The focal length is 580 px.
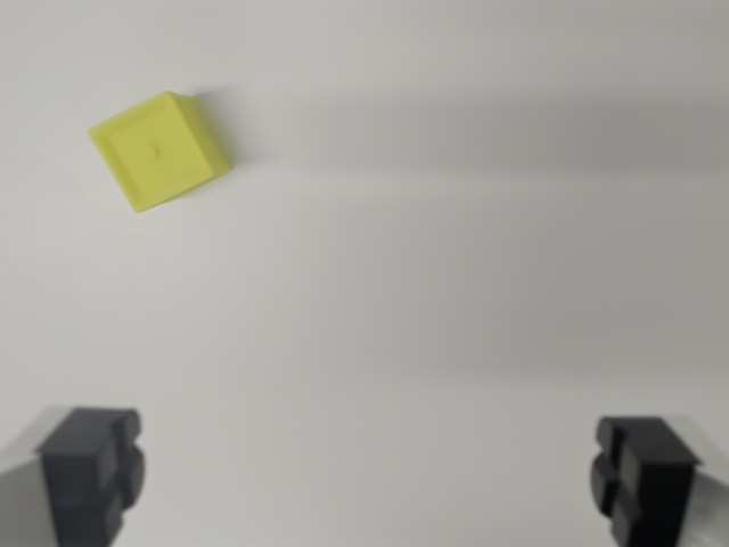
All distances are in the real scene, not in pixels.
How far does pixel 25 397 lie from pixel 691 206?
50.4 centimetres

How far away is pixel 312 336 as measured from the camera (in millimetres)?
426

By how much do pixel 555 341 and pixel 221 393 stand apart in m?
0.253

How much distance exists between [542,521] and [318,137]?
347mm

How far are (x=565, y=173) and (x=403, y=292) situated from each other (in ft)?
0.460

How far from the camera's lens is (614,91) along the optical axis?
1.285 ft

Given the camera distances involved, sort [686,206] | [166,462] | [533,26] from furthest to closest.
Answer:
[166,462] > [686,206] > [533,26]

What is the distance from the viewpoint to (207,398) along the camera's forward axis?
436 millimetres

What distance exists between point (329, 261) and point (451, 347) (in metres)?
0.111

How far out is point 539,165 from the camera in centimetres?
40.2

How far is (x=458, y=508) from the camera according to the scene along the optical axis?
1.516 ft

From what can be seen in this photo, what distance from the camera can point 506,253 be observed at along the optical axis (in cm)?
41.5

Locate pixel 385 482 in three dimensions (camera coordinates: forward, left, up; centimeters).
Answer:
(45.5, -0.9, -16.3)

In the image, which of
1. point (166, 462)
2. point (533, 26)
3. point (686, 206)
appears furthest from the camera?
point (166, 462)

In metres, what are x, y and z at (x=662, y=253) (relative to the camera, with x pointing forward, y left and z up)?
(0.418, -0.207, 0.016)

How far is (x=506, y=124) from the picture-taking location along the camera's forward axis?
0.395 meters

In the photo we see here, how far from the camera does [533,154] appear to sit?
0.400 m

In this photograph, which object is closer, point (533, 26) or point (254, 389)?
point (533, 26)

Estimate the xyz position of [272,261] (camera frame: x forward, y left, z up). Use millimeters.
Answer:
(413, 72, 10)

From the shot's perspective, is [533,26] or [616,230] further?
[616,230]

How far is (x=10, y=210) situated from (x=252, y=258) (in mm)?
168

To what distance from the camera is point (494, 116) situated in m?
0.394

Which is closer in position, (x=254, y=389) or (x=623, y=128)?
(x=623, y=128)
